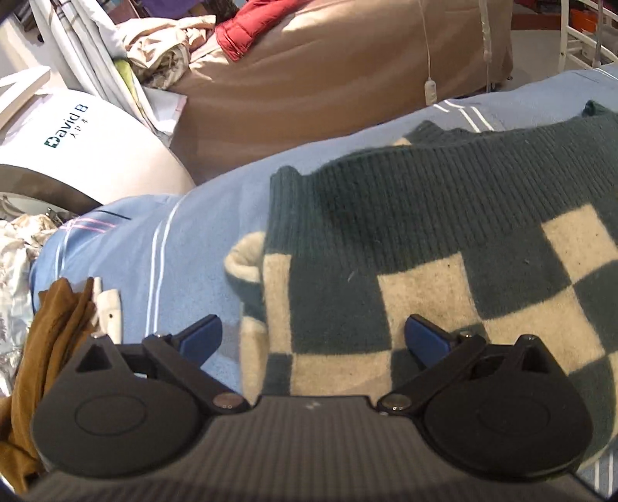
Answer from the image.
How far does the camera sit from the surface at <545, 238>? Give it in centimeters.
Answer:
12.4 cm.
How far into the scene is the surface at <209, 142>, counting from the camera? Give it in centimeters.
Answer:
88.8 cm.
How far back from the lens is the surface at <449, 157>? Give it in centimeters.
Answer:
16.4 cm.
